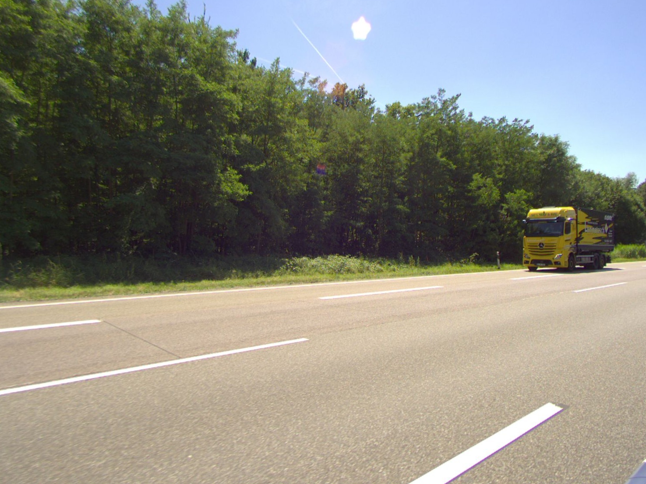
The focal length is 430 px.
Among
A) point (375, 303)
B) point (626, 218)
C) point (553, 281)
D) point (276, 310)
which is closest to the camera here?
point (276, 310)

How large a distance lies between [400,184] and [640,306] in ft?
79.4

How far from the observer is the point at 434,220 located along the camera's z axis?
128 ft

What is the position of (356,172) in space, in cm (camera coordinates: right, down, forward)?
(258, -523, 3412)

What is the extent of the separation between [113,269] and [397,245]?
2287 cm

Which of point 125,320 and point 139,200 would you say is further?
point 139,200

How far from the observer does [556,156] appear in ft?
145

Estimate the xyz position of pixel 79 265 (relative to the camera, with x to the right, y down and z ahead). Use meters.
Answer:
(-9.29, 0.88, 16.26)

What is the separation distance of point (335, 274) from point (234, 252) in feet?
17.2

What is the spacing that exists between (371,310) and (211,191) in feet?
44.8

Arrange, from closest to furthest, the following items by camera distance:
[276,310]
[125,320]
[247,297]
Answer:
[125,320], [276,310], [247,297]

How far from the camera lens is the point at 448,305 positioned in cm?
1080

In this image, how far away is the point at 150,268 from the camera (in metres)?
17.1

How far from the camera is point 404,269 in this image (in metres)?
25.4

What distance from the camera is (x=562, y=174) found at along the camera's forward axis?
47.5 metres

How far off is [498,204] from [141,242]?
1281 inches

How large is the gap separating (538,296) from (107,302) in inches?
468

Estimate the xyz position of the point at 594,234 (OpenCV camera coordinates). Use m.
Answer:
(17.84, -0.49, 29.29)

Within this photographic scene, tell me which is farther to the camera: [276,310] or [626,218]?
[626,218]

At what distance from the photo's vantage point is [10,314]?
29.2 ft

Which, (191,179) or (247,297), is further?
(191,179)

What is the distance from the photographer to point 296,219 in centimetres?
2925

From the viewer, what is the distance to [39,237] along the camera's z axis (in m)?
18.7
